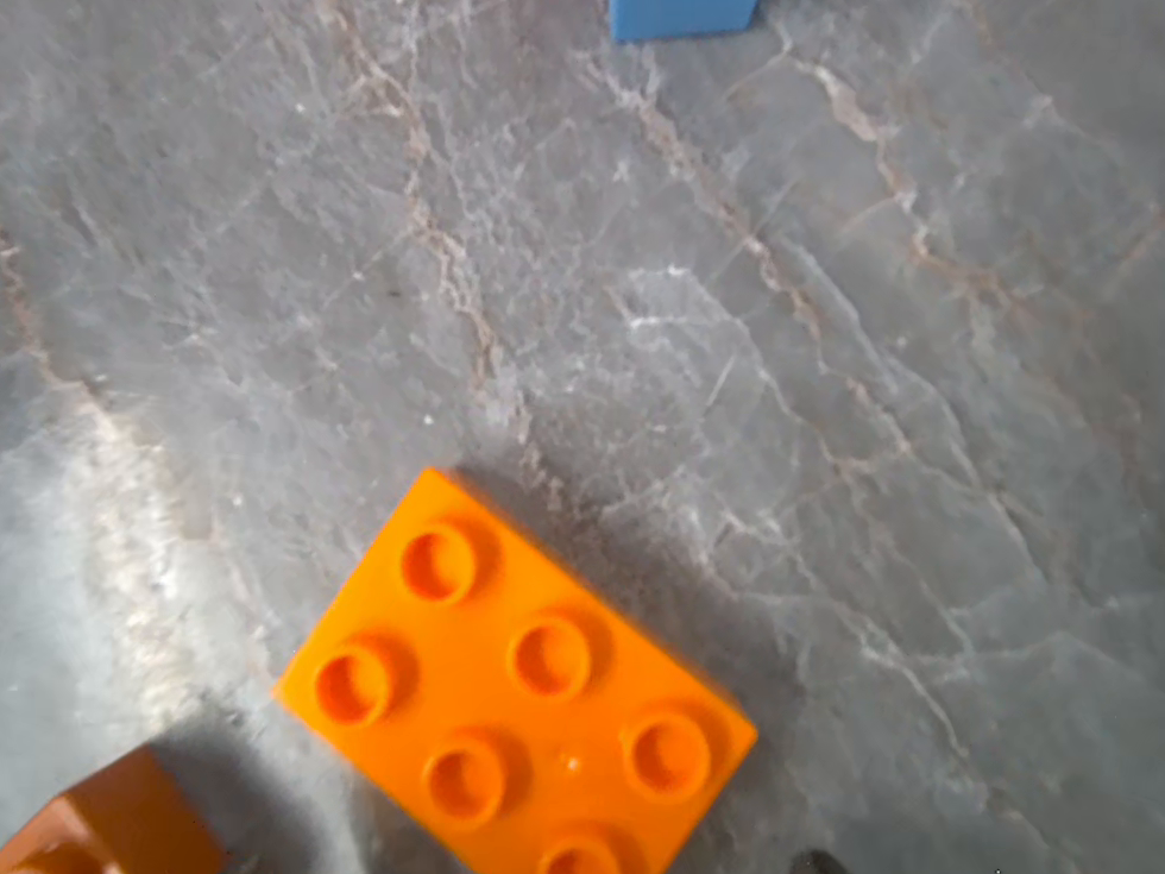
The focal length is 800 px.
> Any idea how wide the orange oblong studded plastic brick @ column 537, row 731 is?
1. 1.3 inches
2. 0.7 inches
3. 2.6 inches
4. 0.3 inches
1.
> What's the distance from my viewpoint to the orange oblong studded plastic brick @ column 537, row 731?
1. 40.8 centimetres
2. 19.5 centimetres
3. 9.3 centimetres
3.
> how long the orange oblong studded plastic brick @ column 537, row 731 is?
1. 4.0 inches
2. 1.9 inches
2.
